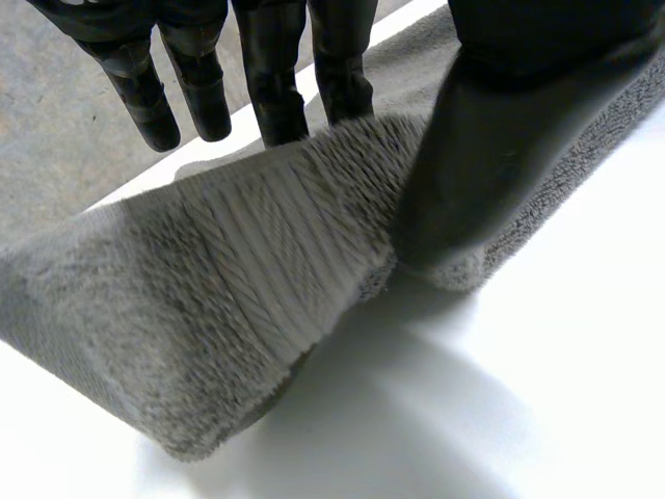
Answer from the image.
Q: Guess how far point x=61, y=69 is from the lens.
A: Approximately 555 mm.
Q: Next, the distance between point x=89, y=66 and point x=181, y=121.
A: Approximately 140 mm.
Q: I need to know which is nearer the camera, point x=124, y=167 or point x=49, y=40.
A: Point x=49, y=40.
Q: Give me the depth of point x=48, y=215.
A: Approximately 597 mm.
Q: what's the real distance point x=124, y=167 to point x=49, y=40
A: Approximately 185 mm.
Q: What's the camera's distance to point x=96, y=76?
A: Approximately 578 mm.
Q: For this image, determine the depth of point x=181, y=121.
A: Approximately 657 mm.
